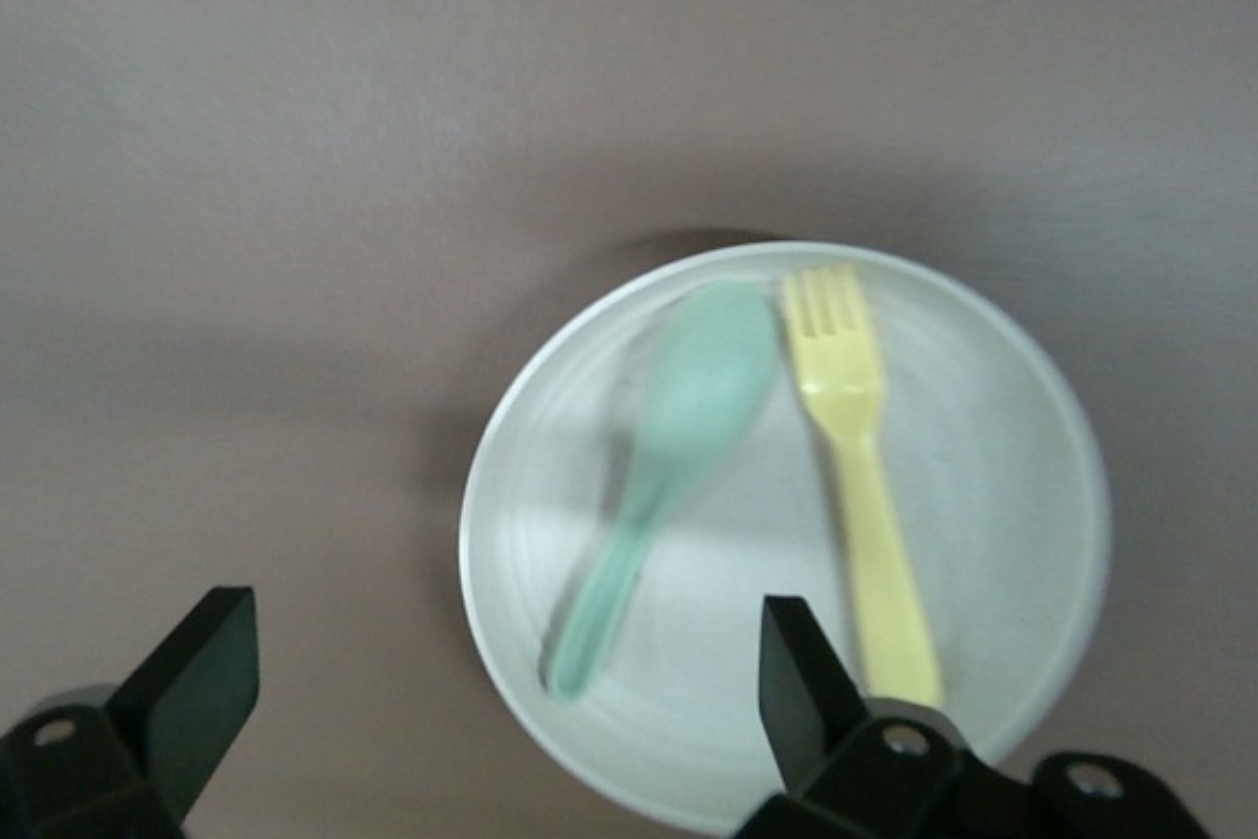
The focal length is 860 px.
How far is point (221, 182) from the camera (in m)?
0.28
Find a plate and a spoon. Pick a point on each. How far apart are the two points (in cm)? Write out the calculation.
Plate: at (994, 475), depth ≈ 28.5 cm
Spoon: at (716, 354), depth ≈ 26.7 cm
Gap across the image ≈ 10.5 cm
Depth gap = 28.5 - 26.7 = 1.8 cm
Straight-line distance = sqrt(gap across the image^2 + depth gap^2) = sqrt(10.5^2 + 1.8^2) = 10.7 cm
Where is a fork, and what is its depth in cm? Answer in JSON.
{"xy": [828, 314], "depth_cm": 27.2}
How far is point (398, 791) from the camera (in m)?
0.32
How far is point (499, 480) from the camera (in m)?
0.28
